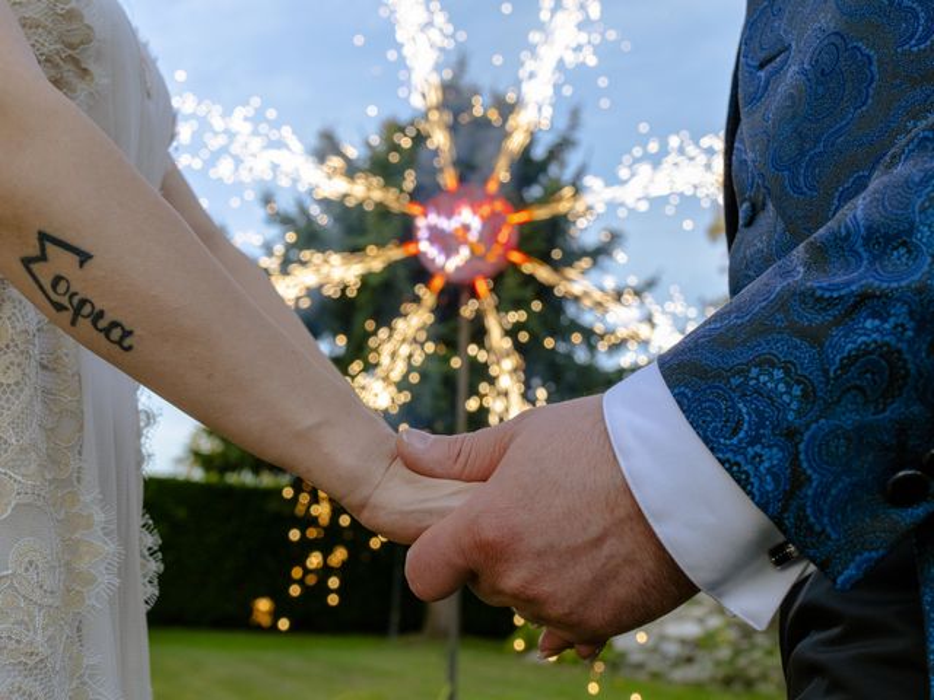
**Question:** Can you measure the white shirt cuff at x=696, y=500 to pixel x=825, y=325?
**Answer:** About 77 millimeters

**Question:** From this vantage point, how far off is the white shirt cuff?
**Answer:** About 565 millimeters

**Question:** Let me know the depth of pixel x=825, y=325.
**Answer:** About 553 millimeters

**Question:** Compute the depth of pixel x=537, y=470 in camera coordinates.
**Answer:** About 595 millimeters

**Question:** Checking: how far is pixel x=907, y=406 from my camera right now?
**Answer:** About 544 millimeters

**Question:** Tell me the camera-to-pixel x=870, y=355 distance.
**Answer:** About 545 millimeters

